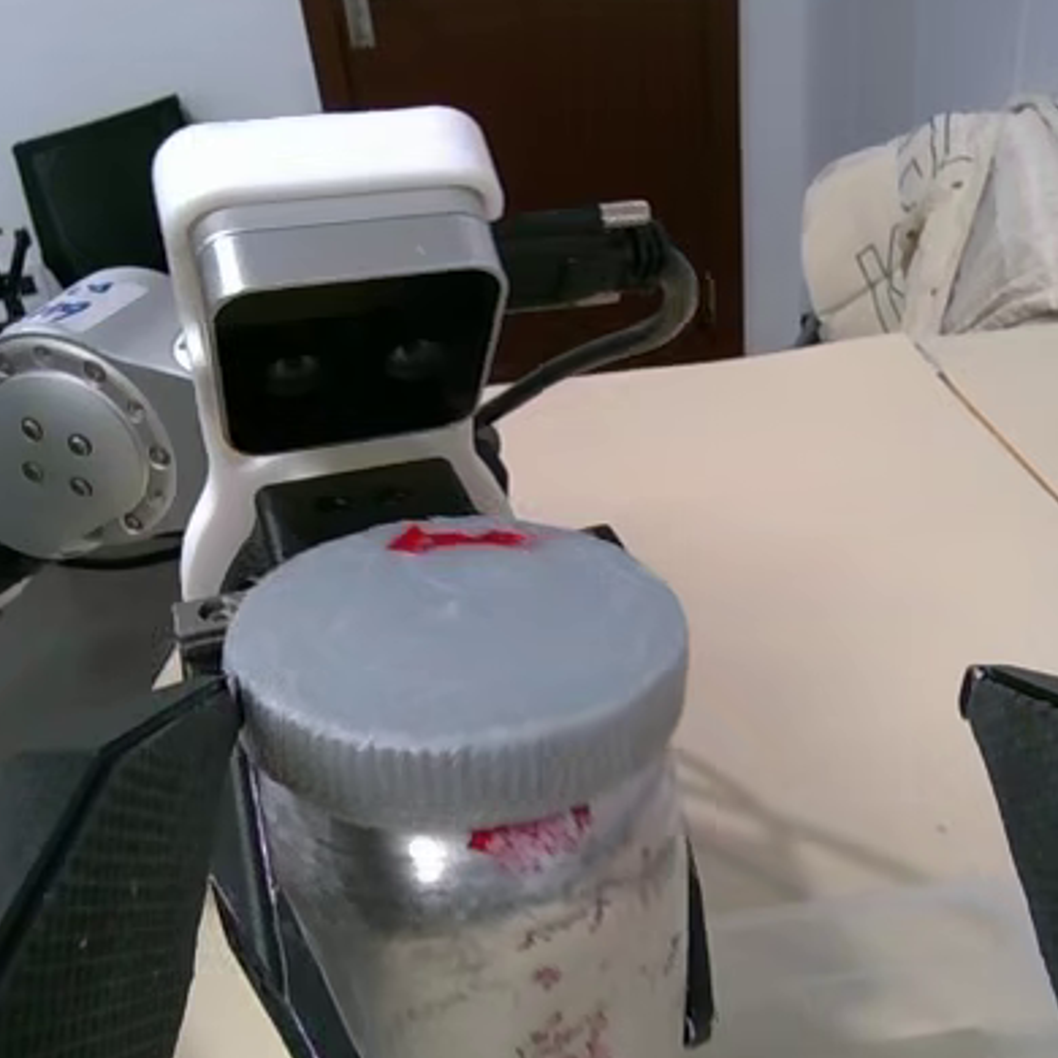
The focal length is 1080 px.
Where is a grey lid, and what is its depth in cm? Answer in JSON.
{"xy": [429, 679], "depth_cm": 9.6}
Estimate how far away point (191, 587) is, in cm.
19.2
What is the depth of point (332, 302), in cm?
13.8
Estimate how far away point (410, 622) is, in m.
0.10
